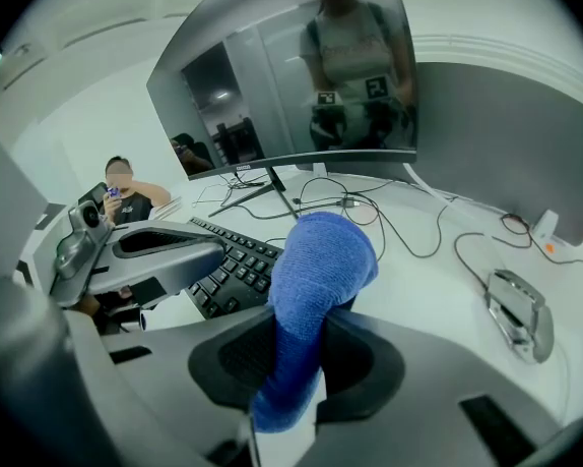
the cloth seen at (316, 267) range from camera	82 millimeters
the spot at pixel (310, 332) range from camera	80 millimeters
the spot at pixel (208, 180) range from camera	864 millimeters
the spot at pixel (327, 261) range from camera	83 millimeters
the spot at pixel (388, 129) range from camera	149 millimeters
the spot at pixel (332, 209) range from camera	284 millimeters
